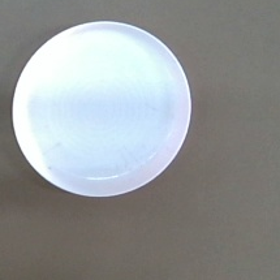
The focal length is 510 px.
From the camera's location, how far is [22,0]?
0.499 meters

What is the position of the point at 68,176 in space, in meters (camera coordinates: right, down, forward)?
(-0.079, 0.040, 0.550)

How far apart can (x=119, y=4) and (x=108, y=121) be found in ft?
0.401

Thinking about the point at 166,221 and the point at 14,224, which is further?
the point at 166,221

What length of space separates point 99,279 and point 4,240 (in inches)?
4.81

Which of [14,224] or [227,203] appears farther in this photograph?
[227,203]

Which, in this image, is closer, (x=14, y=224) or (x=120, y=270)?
(x=14, y=224)

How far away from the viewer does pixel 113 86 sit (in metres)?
0.539

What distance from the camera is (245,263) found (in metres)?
0.628

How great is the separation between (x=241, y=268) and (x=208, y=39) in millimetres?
272

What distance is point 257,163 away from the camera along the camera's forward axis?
597 mm

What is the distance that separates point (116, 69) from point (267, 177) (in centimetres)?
21.3

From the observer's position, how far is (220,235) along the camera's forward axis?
0.611 m

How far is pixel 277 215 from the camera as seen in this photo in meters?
0.619

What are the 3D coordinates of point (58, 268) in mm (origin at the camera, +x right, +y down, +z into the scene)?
(-96, 151, 582)

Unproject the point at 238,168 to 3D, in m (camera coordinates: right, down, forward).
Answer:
(0.106, 0.032, 0.594)

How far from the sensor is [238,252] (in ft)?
2.040

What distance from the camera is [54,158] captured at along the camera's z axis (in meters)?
0.544

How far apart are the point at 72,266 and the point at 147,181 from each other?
0.136 meters

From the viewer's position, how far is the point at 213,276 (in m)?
0.623
